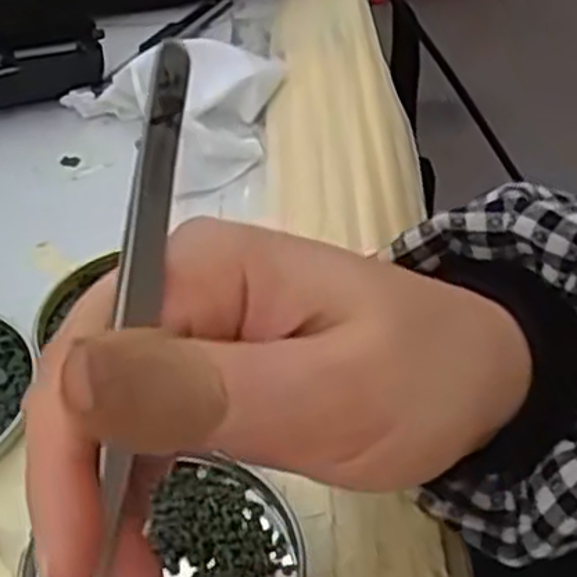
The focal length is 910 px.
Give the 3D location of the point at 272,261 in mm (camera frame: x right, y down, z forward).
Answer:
(-4, -6, 198)

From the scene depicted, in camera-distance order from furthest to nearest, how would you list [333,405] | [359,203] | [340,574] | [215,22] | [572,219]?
[215,22]
[359,203]
[340,574]
[572,219]
[333,405]

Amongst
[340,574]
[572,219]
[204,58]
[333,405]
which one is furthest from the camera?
[204,58]

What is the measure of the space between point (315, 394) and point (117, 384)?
42 millimetres

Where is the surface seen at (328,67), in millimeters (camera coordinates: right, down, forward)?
(20, -112, 456)

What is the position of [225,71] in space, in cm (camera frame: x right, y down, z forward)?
(-3.1, -10.6, 43.6)

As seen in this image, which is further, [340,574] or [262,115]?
[262,115]

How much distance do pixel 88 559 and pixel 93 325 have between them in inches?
1.70

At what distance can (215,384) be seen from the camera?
17.3cm

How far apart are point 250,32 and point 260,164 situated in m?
0.13

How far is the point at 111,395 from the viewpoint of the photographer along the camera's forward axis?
15.7 centimetres

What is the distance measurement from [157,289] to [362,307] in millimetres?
44

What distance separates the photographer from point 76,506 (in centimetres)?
16.5

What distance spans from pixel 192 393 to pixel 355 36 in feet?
1.15

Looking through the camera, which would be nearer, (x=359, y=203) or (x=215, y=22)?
(x=359, y=203)

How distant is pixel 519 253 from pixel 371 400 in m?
0.08

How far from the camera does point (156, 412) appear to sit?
16.6cm

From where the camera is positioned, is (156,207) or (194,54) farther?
(194,54)

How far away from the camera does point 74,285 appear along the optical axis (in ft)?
1.15

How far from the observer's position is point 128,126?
1.455 feet

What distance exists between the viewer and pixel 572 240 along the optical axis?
22.9cm

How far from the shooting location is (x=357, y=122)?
1.418 ft

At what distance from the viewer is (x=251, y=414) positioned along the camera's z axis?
0.18 meters
